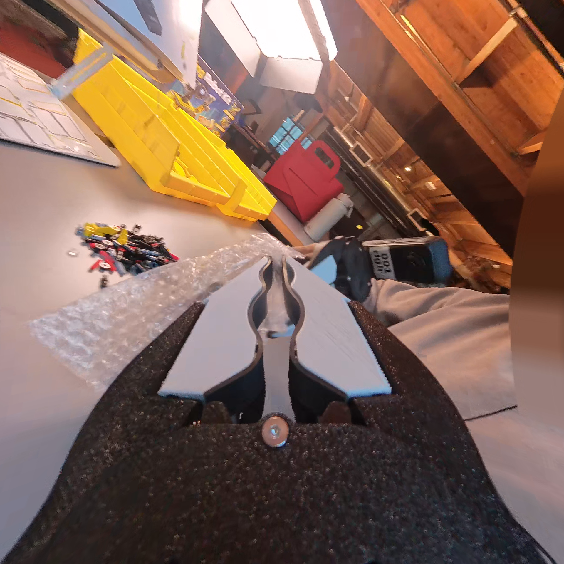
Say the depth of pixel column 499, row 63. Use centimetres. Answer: About 281.0 cm.
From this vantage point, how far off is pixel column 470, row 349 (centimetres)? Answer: About 30.3 cm.
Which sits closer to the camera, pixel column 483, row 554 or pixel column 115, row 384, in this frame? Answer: Pixel column 483, row 554.
